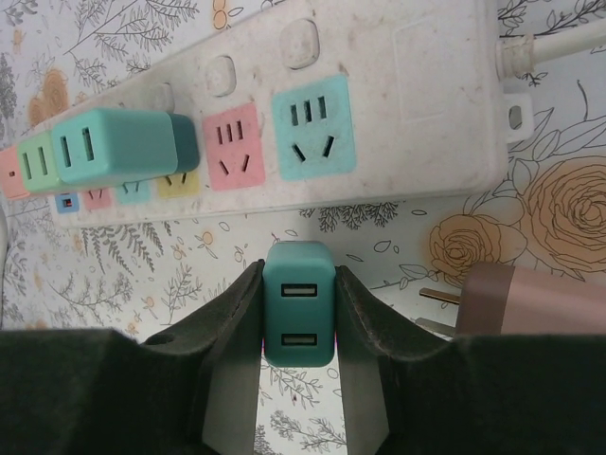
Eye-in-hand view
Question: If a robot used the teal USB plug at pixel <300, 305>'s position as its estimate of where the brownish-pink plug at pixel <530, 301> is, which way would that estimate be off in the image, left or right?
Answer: Left.

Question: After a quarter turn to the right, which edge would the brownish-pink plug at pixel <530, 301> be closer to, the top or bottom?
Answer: Bottom.

